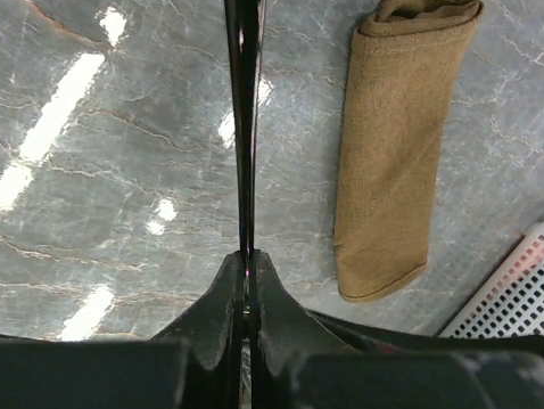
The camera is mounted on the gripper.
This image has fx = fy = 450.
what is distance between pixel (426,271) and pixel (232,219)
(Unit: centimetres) approx. 27.5 cm
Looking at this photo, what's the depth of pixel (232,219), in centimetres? approx. 30.6 cm
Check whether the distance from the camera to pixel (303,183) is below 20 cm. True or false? false
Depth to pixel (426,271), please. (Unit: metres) approx. 0.491 m
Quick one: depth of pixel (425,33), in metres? approx. 0.251 m
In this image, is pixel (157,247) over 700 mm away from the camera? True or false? false
